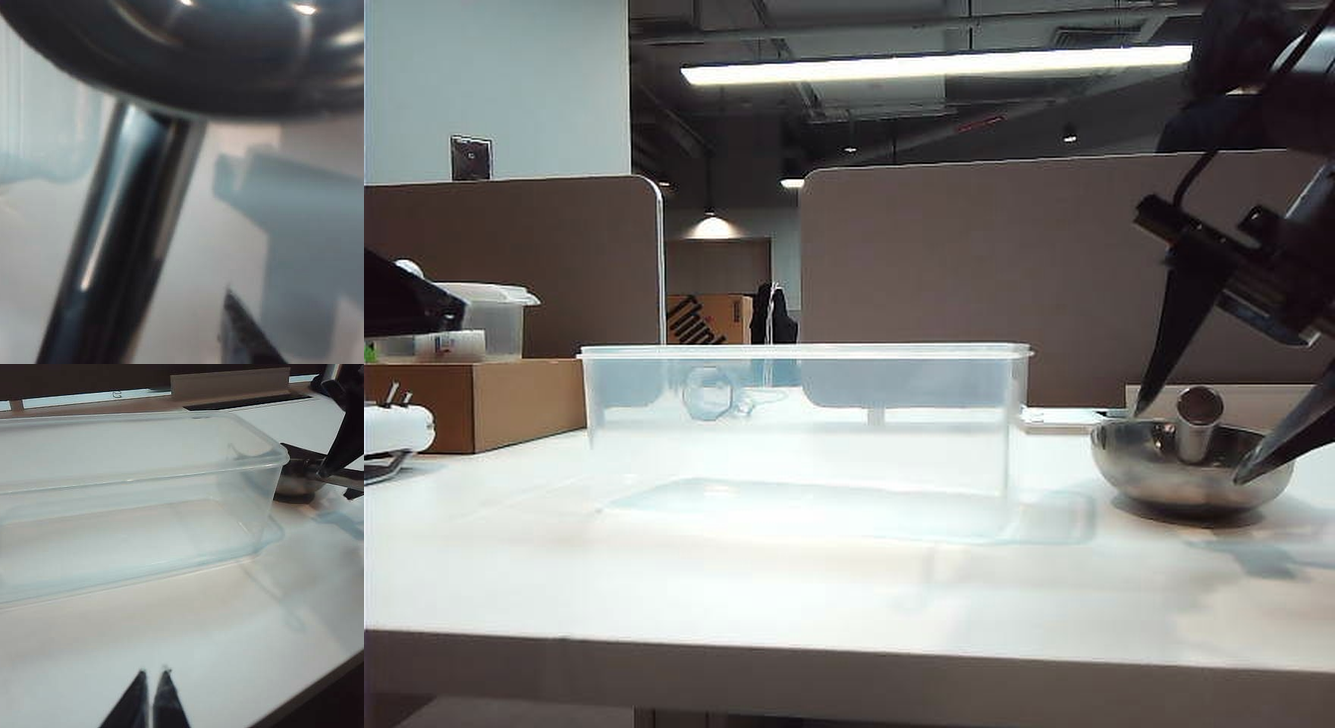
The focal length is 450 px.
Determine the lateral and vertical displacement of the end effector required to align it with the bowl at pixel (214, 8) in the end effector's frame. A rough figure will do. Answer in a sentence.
Move the gripper 3 cm right and 5 cm up.
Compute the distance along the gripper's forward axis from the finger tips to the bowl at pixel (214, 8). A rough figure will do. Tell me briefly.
6 cm along the approach axis.
